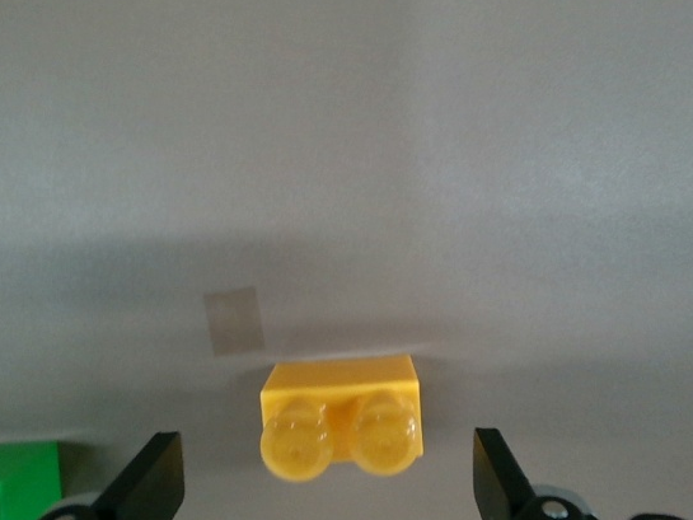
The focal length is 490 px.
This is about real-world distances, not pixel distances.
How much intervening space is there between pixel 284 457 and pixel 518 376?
4.53 inches

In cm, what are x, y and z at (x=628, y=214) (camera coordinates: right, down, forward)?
(13.1, -2.1, 22.3)

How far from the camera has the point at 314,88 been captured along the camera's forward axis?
220 mm

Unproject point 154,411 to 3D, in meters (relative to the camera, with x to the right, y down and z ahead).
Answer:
(-0.089, 0.071, 0.232)

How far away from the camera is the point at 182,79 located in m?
0.220

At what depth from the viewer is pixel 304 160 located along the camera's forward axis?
0.730 feet

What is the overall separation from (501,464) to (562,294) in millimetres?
124

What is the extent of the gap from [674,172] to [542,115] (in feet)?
0.222

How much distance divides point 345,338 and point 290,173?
3.14 inches

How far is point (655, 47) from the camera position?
21.7 centimetres

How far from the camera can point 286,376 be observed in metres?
0.215

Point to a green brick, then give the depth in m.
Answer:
(1, 483), 0.203 m

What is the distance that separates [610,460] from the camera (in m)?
0.232

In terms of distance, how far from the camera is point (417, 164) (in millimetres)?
222

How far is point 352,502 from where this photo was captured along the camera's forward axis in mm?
236
